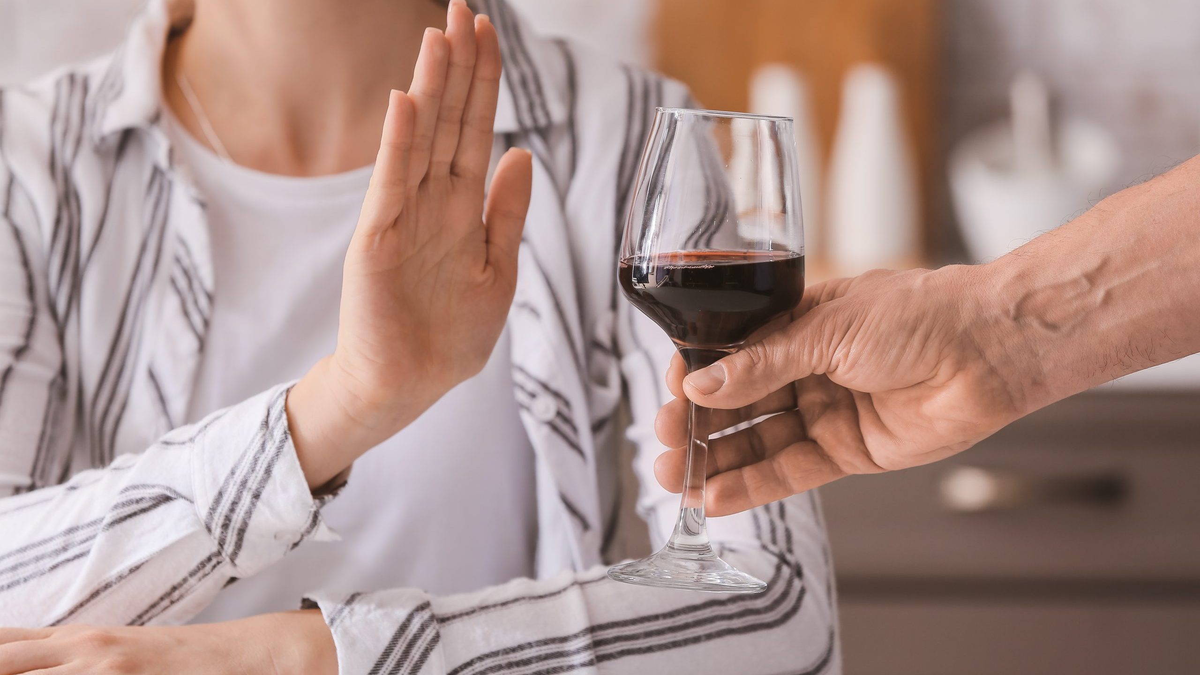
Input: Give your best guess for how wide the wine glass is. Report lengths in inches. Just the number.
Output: 2.9
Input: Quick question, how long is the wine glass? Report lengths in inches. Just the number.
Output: 7.6
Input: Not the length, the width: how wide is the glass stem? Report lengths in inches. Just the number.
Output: 0.4
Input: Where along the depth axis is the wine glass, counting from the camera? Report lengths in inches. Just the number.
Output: 25.1
